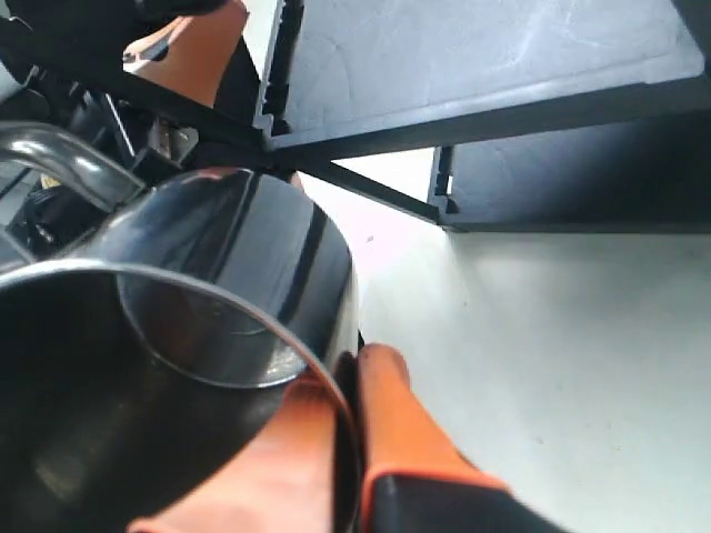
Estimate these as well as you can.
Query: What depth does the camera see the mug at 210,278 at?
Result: 9.0 cm
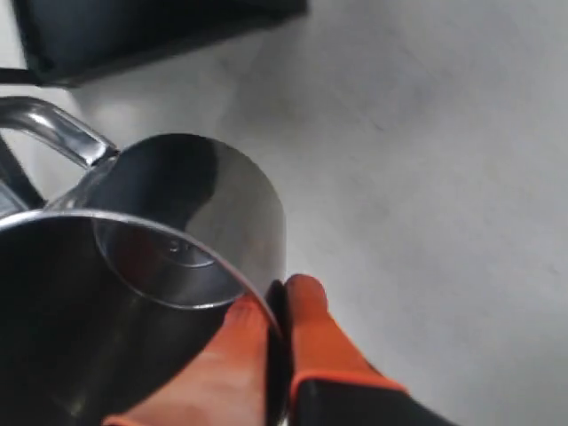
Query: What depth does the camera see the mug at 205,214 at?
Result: 9.8 cm
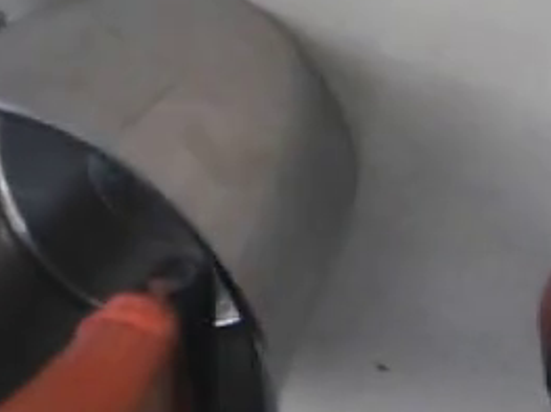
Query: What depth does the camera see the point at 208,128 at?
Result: 15.2 cm
